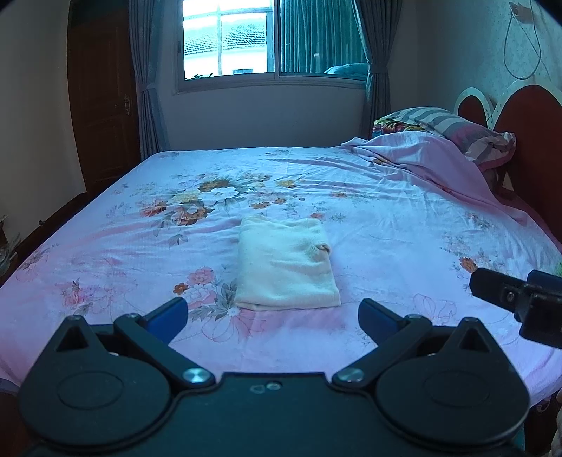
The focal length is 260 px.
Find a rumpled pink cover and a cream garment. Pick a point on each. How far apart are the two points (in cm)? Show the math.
Rumpled pink cover: pixel (422, 155), depth: about 90.7 cm
Cream garment: pixel (286, 264), depth: about 50.0 cm
Difference in the image plane: about 69.6 cm
Depth difference = 90.7 - 50.0 = 40.7 cm
Total distance = sqrt(difference in the image plane^2 + depth difference^2) = sqrt(69.6^2 + 40.7^2) = 80.6 cm
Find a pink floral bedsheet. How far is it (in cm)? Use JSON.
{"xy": [404, 229], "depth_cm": 65.5}
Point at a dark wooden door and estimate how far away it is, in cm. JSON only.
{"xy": [102, 105], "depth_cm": 186.7}
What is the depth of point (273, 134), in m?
2.063
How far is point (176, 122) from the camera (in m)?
2.005
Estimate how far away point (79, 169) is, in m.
2.215
